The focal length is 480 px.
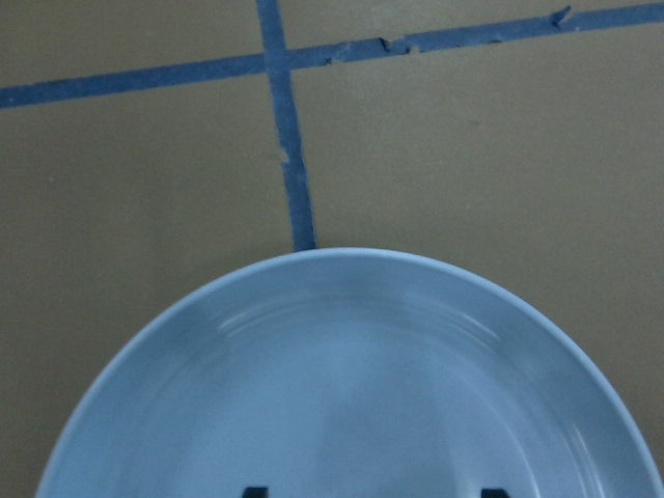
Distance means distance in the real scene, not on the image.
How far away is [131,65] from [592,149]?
202 millimetres

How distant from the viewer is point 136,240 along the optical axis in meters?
0.192

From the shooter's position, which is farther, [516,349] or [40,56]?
[40,56]

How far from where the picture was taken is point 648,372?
18.5 cm

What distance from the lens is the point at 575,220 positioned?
0.649 feet

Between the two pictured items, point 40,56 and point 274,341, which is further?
point 40,56

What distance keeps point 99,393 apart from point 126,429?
1.8cm

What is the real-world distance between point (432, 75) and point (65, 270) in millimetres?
173

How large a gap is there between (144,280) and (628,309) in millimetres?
192

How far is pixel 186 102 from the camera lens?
8.09 inches

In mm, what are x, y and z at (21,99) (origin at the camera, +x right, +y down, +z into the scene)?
(-134, -64, 204)

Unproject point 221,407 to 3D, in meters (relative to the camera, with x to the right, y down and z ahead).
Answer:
(-0.041, 0.058, 0.175)

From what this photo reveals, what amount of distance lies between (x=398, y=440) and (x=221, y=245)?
0.101 m

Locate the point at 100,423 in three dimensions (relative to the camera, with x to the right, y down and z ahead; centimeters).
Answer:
(-7.6, 5.8, 15.6)

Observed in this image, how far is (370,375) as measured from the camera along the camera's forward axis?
0.592ft

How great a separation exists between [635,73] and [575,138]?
0.045m

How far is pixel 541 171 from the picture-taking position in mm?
202

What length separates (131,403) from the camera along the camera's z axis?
16.2 centimetres

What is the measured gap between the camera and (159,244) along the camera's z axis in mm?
192

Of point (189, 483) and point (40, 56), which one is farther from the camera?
point (40, 56)

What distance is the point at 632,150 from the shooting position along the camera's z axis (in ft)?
0.673
